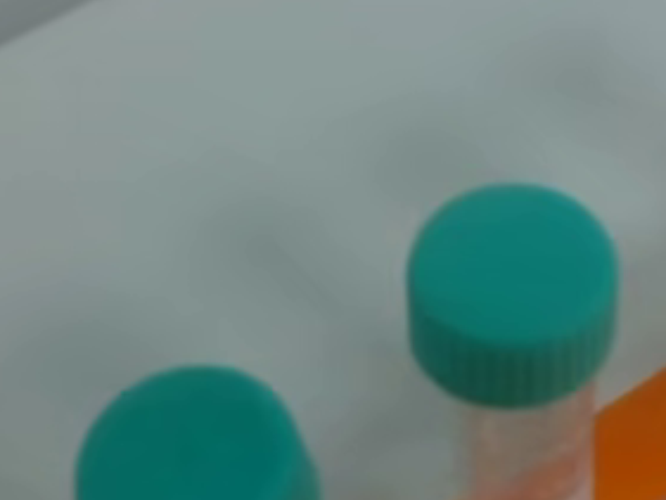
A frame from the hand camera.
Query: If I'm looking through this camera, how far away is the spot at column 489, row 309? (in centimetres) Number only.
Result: 13.1
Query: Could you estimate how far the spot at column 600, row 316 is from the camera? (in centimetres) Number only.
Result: 13.1
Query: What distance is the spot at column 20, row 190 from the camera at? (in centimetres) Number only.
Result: 31.7
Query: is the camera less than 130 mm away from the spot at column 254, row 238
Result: No
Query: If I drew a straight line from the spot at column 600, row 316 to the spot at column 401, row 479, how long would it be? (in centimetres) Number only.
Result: 13.1
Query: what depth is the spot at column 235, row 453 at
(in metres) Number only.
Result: 0.131
